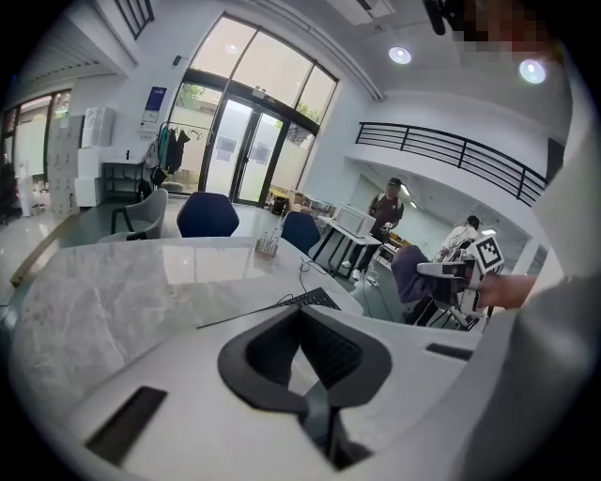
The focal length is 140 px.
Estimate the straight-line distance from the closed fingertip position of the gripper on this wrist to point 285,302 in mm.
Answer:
359

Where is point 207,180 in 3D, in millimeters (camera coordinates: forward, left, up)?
(2786, 2088, 1281)

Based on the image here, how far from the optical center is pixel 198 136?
218.3 centimetres

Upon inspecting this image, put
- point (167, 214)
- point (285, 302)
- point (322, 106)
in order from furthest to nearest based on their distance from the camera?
point (322, 106) → point (167, 214) → point (285, 302)

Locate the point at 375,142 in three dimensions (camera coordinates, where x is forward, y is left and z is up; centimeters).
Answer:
(352.2, -232.4, 287.4)

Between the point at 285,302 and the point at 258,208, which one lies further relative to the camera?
the point at 258,208

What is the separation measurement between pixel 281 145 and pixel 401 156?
3.160 meters

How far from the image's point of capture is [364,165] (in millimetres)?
4699

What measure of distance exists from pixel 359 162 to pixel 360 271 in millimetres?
4087

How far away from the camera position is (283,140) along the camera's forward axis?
3257 mm

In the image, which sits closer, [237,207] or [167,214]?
[167,214]

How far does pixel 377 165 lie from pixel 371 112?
2.039 meters

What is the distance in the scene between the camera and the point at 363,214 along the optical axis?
57.01 inches

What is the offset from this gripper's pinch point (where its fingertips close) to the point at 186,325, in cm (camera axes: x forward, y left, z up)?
(14.5, 27.8, -16.1)

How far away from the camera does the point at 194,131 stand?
2.062m

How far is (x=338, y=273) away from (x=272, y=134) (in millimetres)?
3523

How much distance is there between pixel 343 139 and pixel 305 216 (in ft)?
13.023

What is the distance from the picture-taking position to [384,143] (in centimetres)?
330.7

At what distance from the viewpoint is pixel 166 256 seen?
0.408 meters

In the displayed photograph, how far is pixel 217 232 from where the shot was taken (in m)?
0.940

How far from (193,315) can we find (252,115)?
3857 millimetres

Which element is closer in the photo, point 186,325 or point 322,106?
point 186,325

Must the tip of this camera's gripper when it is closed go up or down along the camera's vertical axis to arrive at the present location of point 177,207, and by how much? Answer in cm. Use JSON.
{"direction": "up", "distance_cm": 64.0}

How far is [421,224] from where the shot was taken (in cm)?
442.8

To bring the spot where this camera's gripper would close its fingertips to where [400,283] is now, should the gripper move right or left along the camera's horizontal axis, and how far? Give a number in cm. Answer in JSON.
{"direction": "right", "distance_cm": 23.7}

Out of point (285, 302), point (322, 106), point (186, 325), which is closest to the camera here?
point (186, 325)

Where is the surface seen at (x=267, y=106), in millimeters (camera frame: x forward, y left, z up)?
(2579, 735, 3055)
